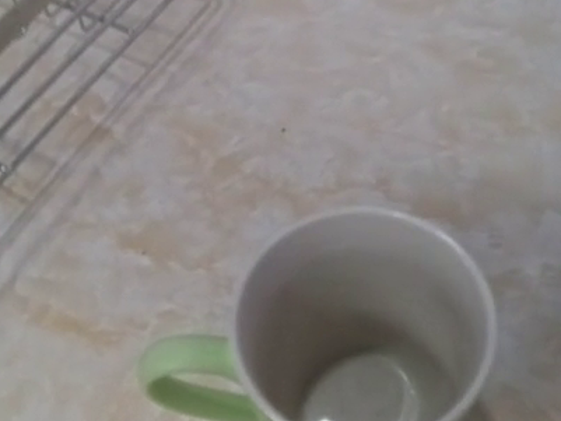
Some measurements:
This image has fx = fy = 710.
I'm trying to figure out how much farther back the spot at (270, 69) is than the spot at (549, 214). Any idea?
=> 6.3 cm.
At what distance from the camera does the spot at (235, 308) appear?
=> Roughly 21.9 cm.
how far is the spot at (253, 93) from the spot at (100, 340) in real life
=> Around 16.1 cm, point to point.
